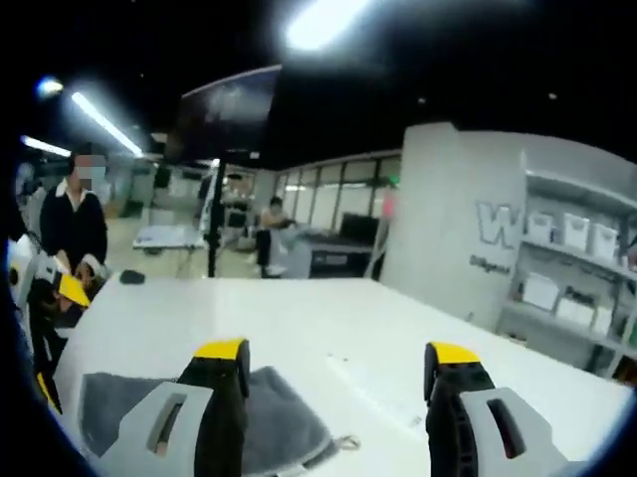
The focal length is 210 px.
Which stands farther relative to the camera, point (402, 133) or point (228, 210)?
point (228, 210)

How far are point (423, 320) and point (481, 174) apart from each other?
2.240 meters

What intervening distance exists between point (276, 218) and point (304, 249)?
0.994m

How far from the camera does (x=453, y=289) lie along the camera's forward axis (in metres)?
2.190

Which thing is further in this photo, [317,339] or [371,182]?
[371,182]

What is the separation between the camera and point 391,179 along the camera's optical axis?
11.829 ft

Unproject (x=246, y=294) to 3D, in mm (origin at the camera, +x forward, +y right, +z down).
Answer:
(616, -271, 148)

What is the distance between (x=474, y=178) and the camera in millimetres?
2022

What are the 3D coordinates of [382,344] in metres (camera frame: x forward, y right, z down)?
(0.491, 0.129, 0.247)

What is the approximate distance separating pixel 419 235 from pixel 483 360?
88.76 inches

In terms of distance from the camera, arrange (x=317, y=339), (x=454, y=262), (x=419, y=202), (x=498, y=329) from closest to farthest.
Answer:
(x=317, y=339) < (x=498, y=329) < (x=454, y=262) < (x=419, y=202)

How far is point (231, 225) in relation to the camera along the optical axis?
4563 millimetres

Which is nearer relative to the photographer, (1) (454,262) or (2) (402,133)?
(1) (454,262)

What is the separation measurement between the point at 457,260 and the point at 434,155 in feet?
4.527

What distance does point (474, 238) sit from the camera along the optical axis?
203.9 cm

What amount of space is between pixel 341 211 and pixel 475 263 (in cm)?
304.6

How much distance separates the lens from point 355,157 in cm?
423.8

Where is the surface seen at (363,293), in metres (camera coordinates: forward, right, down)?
(0.866, 0.132, 0.192)

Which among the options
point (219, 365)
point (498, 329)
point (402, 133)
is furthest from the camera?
point (402, 133)

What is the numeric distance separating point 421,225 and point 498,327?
5.235 feet

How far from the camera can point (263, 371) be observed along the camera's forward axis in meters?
0.290

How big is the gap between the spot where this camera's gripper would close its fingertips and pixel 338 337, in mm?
403

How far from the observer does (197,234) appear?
0.593m

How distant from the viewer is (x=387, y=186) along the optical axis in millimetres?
3677

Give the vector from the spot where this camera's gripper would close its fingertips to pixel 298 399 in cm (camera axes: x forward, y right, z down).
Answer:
(11.1, -5.9, 15.9)

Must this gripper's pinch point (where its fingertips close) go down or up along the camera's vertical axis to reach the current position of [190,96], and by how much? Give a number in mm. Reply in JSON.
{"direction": "up", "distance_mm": 715}

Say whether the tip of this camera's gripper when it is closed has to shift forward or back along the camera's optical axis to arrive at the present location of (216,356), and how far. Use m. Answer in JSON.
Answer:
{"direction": "back", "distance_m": 0.049}
